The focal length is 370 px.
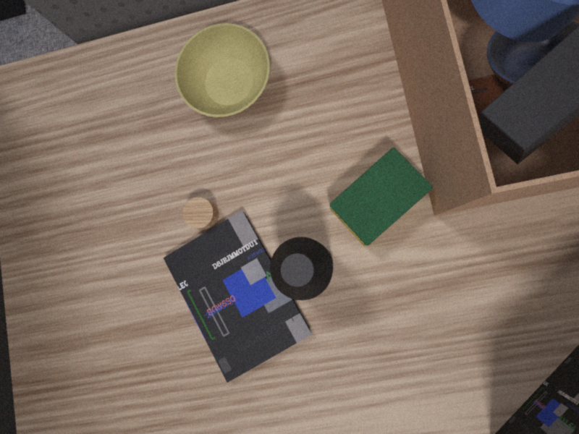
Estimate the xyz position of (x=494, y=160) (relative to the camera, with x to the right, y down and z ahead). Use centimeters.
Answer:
(25.1, -6.9, 44.8)

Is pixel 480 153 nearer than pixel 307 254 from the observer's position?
Yes

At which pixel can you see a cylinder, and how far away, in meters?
(200,213), 0.466 meters

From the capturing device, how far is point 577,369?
1.285 ft

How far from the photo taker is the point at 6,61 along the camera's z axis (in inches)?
62.65

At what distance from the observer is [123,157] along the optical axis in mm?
513

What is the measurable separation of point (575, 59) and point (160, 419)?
0.58m

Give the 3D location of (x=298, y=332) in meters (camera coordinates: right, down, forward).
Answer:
(0.011, 0.141, 0.448)

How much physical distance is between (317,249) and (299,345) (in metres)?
0.16

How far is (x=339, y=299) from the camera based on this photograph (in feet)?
1.50

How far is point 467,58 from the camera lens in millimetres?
465

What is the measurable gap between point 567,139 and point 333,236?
30.2cm

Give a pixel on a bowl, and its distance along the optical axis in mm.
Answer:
[222,70], 504 mm

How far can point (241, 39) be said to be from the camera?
0.48 meters

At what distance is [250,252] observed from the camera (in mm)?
466

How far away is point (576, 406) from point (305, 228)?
1.086 ft

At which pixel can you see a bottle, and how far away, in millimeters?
[301,268], 335 millimeters

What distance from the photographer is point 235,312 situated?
0.46 metres

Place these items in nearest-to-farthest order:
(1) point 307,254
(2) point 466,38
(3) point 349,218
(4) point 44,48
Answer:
1. (1) point 307,254
2. (3) point 349,218
3. (2) point 466,38
4. (4) point 44,48

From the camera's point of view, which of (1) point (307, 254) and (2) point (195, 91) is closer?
(1) point (307, 254)

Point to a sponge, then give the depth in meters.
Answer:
[380,197], 0.426 meters
